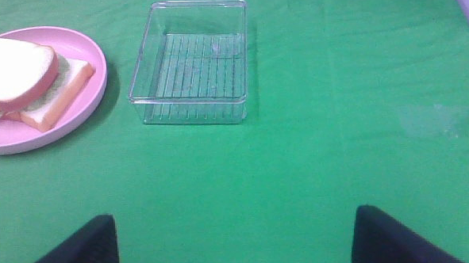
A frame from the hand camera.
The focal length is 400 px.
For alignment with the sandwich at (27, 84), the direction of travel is left.
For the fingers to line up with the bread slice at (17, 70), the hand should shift 0.235 m left.
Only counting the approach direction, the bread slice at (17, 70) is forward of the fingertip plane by 0.358 m.
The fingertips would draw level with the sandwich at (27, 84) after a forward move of 0.339 m.
